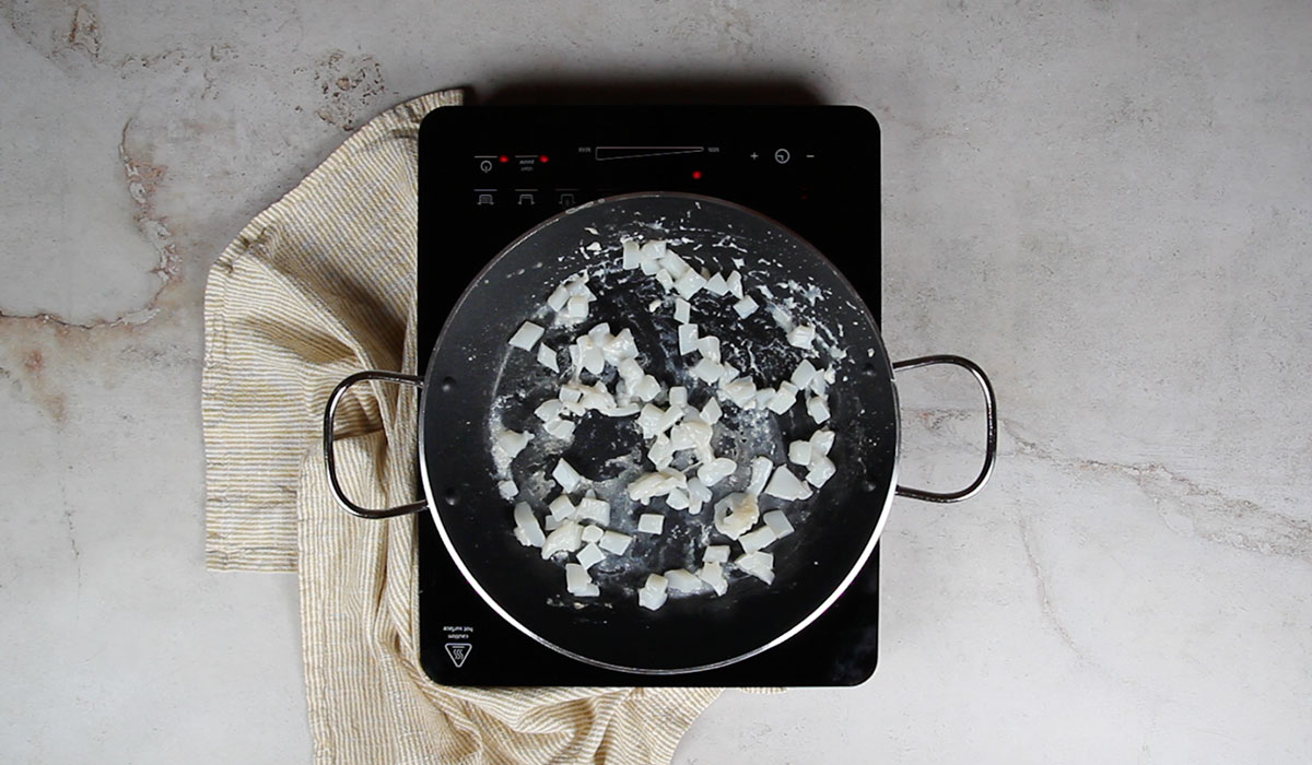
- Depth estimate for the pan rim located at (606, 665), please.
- 0.906 metres
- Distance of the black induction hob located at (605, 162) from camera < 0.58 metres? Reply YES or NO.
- NO
